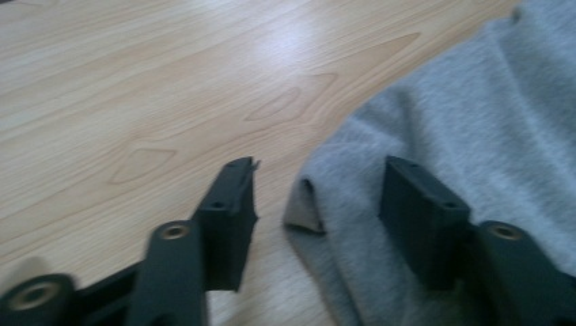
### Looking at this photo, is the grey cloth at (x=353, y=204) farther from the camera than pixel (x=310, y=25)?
no

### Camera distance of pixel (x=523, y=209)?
8.1 centimeters

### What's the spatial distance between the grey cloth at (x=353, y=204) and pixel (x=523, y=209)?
4.6 centimeters

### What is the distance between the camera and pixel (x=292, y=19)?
20.2 centimeters

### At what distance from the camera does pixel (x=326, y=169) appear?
9.3 centimeters

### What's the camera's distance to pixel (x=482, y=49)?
10.7 centimeters

